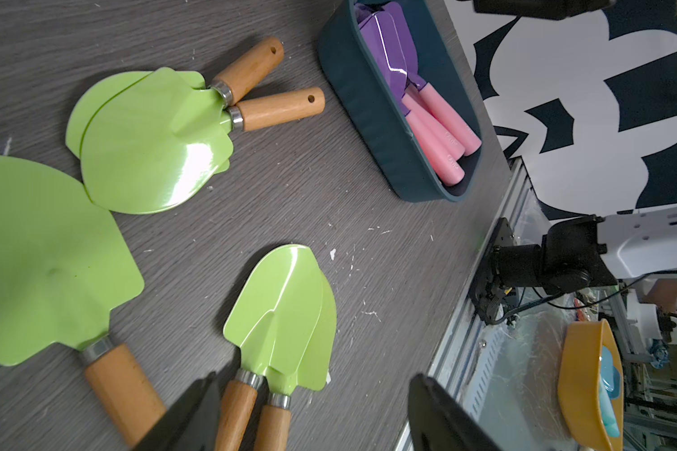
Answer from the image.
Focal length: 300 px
viewer distance to the pink handle seen at (448, 117): 37 centimeters
L/R of the wooden handle seen at (122, 386) w.r.t. gripper: Left
the green shovel seen at (35, 264) left-right relation to gripper: Left
